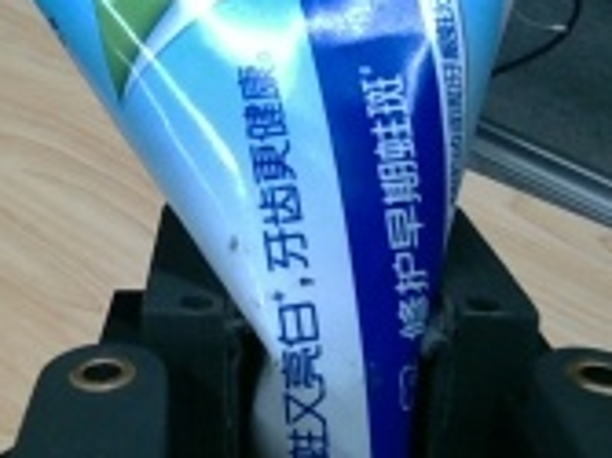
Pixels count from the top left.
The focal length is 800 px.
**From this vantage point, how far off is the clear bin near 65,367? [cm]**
Not in the image

**Range to pixel 562,302? [cm]**
36.6 centimetres

**Where in the image can you see a blue-and-white toothpaste tube?**
327,130

